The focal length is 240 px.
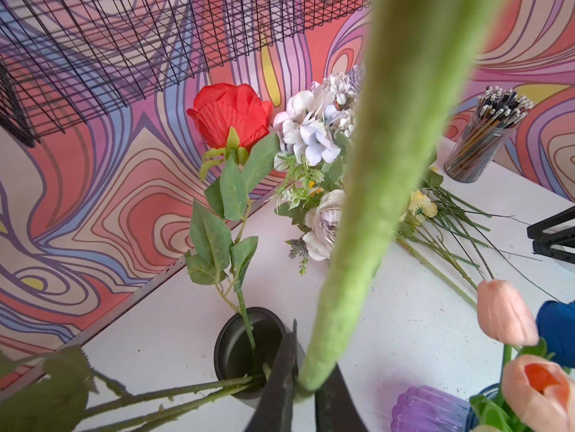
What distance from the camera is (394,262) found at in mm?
476

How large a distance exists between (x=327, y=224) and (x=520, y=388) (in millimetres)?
142

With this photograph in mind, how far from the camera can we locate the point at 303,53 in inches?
18.81

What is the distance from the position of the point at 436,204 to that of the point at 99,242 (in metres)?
0.640

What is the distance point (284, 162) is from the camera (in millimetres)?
231

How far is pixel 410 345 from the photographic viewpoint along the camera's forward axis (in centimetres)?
39.5

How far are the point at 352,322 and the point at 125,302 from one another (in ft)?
1.844

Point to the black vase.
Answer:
(242, 344)

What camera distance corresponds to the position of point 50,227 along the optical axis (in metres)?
0.357

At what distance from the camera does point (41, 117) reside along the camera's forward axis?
0.295 meters

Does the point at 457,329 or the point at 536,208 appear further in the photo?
the point at 536,208

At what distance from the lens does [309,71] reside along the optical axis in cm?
51.2

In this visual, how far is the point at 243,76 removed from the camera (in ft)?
1.397

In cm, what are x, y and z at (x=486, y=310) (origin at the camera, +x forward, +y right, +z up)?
(17.1, 15.0, -6.6)

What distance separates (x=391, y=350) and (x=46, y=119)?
56.1cm

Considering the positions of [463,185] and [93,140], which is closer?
[93,140]

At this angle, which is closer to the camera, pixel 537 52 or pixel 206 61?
pixel 206 61

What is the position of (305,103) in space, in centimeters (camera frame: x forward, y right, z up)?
(22.7, 1.8, 10.0)
